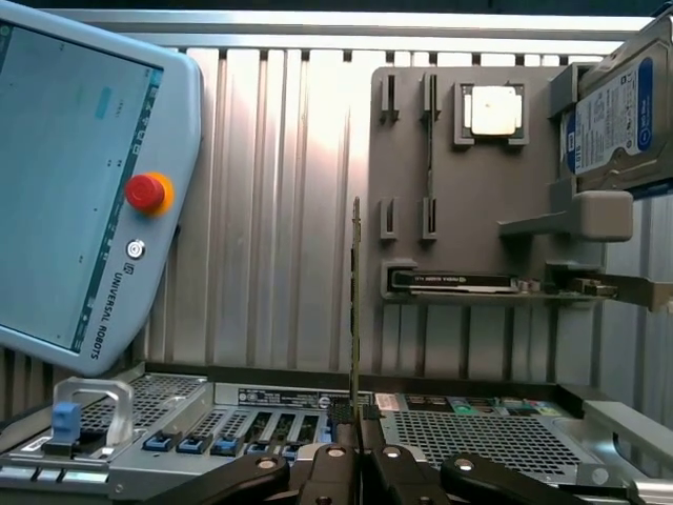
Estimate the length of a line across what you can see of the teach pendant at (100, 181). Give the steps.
Real size ≈ 30.0 cm
Endpoints: (100, 29), (100, 372)
Size in pixels = 372 - 29 = 343 px
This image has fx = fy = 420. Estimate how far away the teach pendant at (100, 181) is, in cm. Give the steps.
Distance = focal length · real size / size in pixels = 420 · 30.0 / 343 = 36.7 cm
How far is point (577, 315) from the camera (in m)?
0.377
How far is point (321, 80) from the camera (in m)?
0.389
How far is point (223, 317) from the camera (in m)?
0.391
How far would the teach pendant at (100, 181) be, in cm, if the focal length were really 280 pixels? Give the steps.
Distance = focal length · real size / size in pixels = 280 · 30.0 / 343 = 24.5 cm
